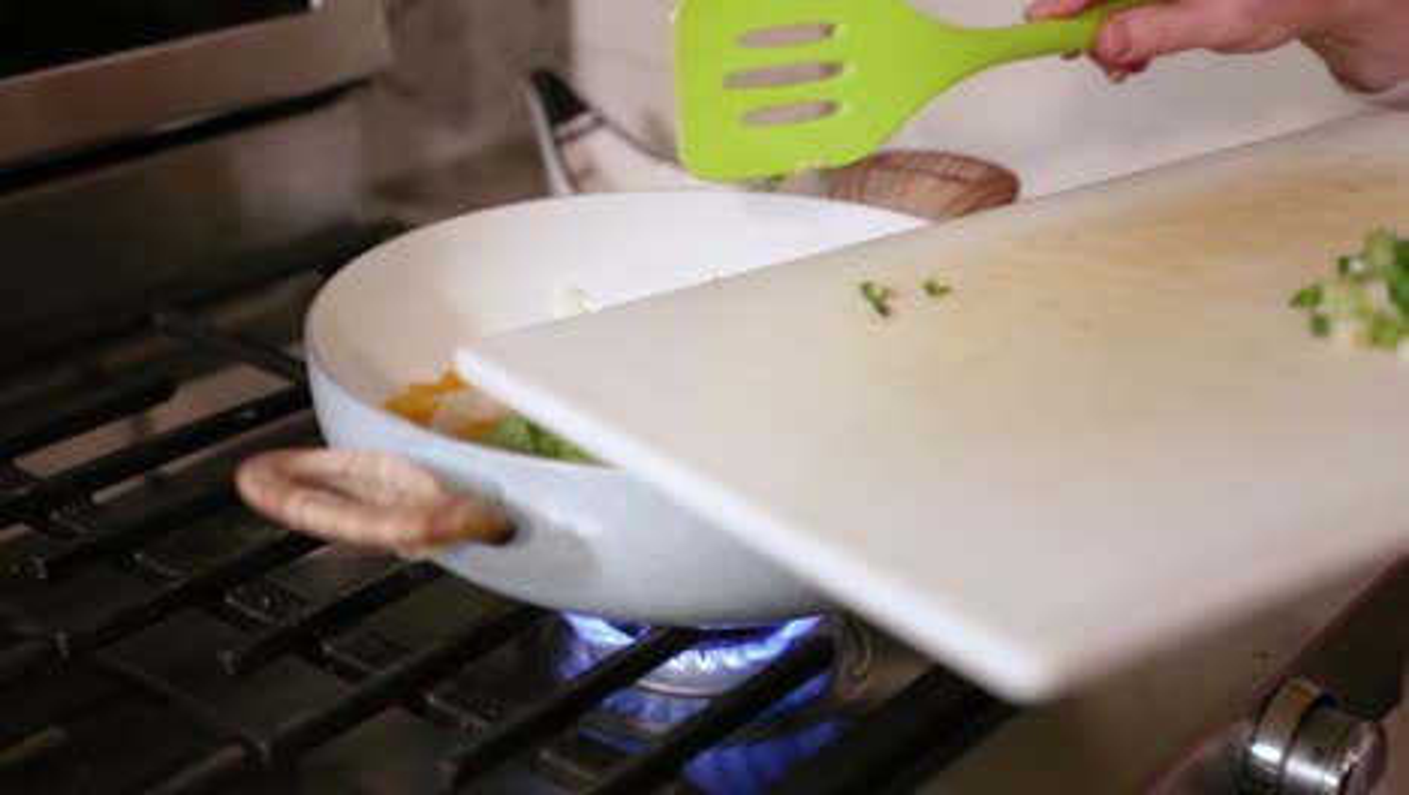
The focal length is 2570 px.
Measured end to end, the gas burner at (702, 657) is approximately 0.10 m.
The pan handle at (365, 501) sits 1.05 m from the camera.
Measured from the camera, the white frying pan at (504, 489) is 1.05 m away.
